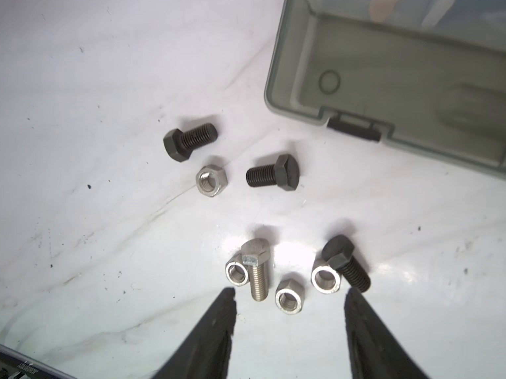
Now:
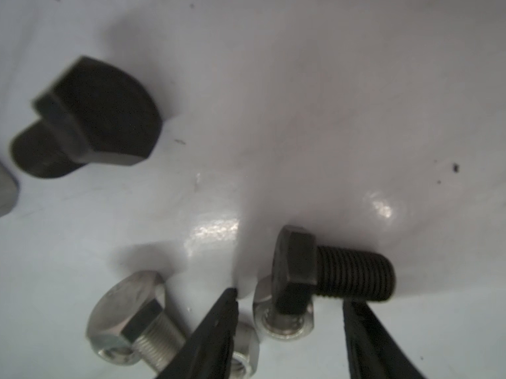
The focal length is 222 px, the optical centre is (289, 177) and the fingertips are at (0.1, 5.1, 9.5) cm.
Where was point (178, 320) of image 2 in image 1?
[268, 270]
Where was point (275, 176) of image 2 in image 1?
[337, 210]
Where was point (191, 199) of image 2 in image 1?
[297, 210]
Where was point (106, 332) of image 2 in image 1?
[251, 256]
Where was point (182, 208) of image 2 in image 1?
[291, 213]
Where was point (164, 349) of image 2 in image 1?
[260, 281]
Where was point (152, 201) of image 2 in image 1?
[280, 206]
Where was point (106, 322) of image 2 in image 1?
[251, 252]
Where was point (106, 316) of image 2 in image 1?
[250, 250]
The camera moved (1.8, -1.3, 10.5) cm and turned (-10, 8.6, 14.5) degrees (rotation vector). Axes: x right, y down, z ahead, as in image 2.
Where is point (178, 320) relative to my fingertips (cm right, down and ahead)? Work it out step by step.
Same point in image 1: (268, 270)
Lens distortion: small
With the camera's turn undone = (268, 270) rotated by (10, -8.6, -14.5) degrees = (255, 235)
Disparity in y = 235 - 320 = -85 px
Pixels from centre = 235 - 177 = 58 px
Depth = (focal length × move down - pixels from centre × move ahead) / disparity = (222 × (-1.3) - 58 × 10.5) / (-85) = (-288.6 - 609) / (-85) = -897.6 / (-85) = 10.6 cm
Right of the camera ≈ -5.3 cm
Down from the camera ≈ 6.4 cm
Offset = (right, down, depth) - fingertips = (-5.3, 6.4, 10.6) - (0.1, 5.1, 9.5) = (-5.4, 1.3, 1.1) cm
Would closing now pinch that exact spot? no
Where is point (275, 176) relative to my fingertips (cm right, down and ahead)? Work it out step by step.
Same point in image 1: (337, 210)
Lens distortion: small
With the camera's turn undone = (337, 210) rotated by (10, -8.6, -14.5) degrees = (305, 163)
Disparity in x = 305 - 275 = 30 px
Pixels from centre = 305 - 289 = 16 px
Depth = (focal length × move right - pixels from centre × move ahead) / disparity = (222 × 1.8 - 16 × 10.5) / 30 = (399.6 - 168) / 30 = 231.6 / 30 = 7.7 cm
Right of the camera = (x - centre x) × depth / focal length = (275 - 289) × 7.7 / 222 = -0.5 cm
Down from the camera = (y - centre y) × depth / focal length = (176 - 177) × 7.7 / 222 = 0.0 cm
Offset = (right, down, depth) - fingertips = (-0.5, 0.0, 7.7) - (0.1, 5.1, 9.5) = (-0.6, -5.1, -1.8) cm
Would closing now pinch that exact spot? no
